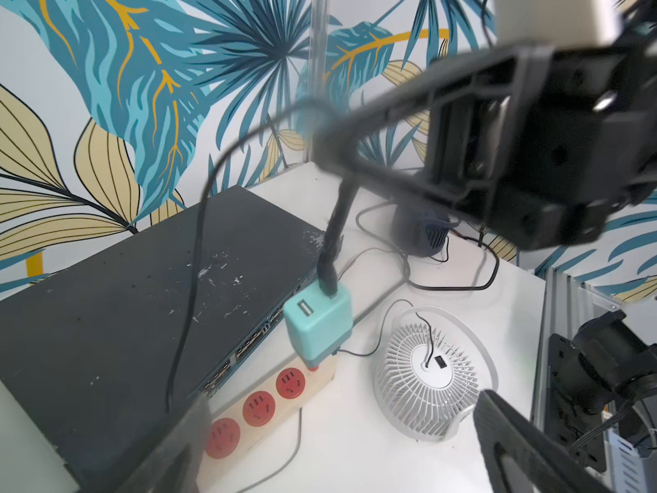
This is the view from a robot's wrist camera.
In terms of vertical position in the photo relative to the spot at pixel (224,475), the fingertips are further up.
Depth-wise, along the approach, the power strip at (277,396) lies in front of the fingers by 16.5 centimetres.
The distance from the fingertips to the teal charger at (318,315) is 6.5 centimetres.
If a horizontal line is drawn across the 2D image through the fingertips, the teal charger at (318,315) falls above it.
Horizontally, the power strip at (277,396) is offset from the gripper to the left.
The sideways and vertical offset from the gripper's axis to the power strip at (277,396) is 7.9 centimetres left and 22.3 centimetres down.
